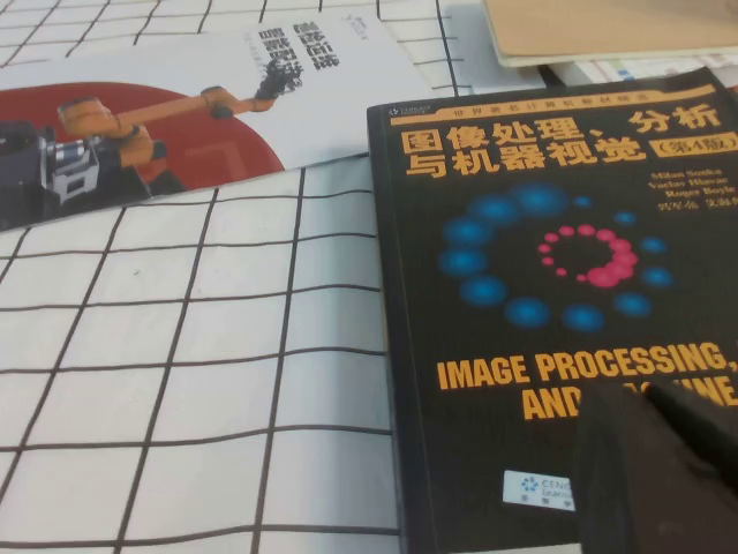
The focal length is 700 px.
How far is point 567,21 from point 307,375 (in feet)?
1.04

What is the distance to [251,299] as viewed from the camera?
1.060 feet

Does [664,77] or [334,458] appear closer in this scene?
[334,458]

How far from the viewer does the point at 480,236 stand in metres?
0.29

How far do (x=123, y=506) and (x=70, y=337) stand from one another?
97mm

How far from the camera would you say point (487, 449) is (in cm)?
21.8

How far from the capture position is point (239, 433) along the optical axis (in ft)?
0.88

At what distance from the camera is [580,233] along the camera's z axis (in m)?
0.29

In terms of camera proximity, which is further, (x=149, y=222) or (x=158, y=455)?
(x=149, y=222)

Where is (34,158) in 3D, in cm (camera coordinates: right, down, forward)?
(-20.1, -7.8, 43.1)

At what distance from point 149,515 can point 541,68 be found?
1.225 ft

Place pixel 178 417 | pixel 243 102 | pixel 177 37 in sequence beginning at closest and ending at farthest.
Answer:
pixel 178 417, pixel 243 102, pixel 177 37

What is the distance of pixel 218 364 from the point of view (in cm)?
29.4

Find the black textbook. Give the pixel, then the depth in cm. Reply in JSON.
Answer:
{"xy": [554, 289], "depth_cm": 26.8}

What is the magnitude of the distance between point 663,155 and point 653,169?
0.01 meters

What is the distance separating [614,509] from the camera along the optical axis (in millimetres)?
84

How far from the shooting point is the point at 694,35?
0.44 meters

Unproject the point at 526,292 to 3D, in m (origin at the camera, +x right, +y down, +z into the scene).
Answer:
(0.063, 0.003, 0.267)
